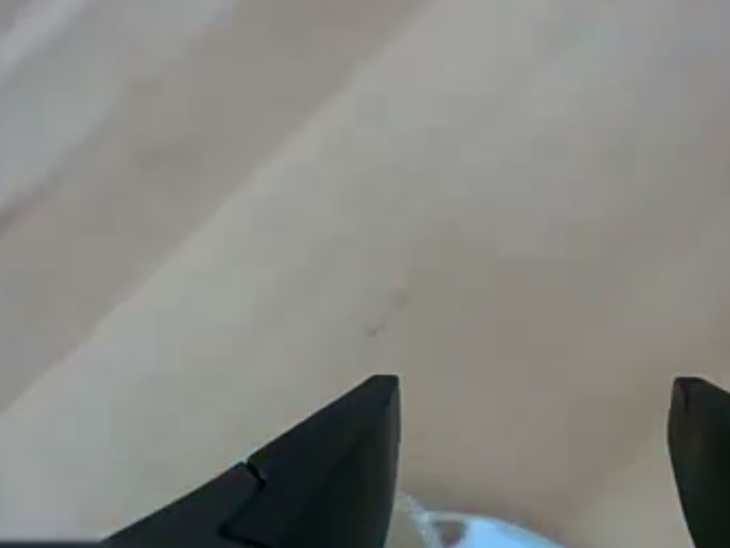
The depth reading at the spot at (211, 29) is 26.8 centimeters.
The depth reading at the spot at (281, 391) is 27.7 centimeters.
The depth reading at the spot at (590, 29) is 26.6 centimeters.
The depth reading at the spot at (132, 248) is 27.3 centimeters.
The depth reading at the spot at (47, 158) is 27.1 centimeters.
